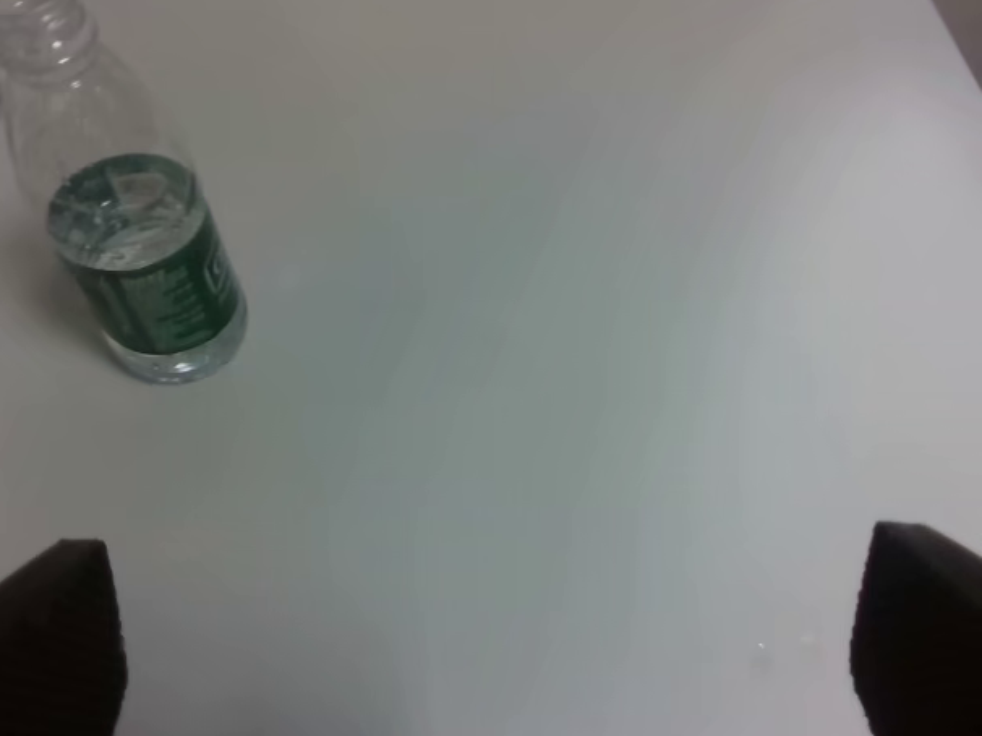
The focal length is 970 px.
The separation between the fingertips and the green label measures 27.5 cm.
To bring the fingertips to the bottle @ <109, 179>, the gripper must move 12.1 cm to the left, 1.1 cm up and 23.3 cm forward.
